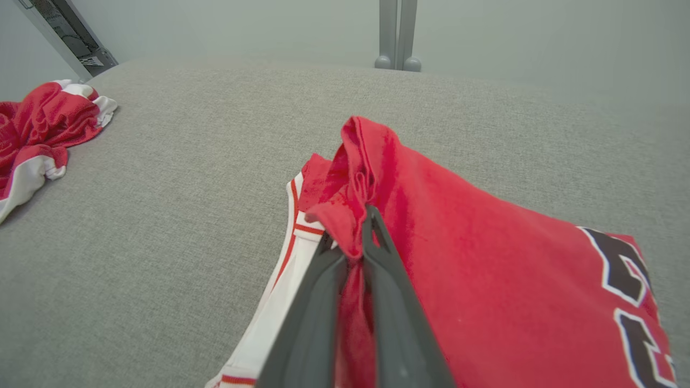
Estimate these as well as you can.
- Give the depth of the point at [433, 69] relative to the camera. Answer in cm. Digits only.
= 61
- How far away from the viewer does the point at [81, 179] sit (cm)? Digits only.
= 27
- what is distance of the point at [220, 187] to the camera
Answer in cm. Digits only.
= 24
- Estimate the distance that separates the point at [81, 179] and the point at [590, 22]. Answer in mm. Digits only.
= 798
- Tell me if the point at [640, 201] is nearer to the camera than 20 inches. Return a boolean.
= true
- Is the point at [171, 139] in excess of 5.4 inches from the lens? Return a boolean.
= true
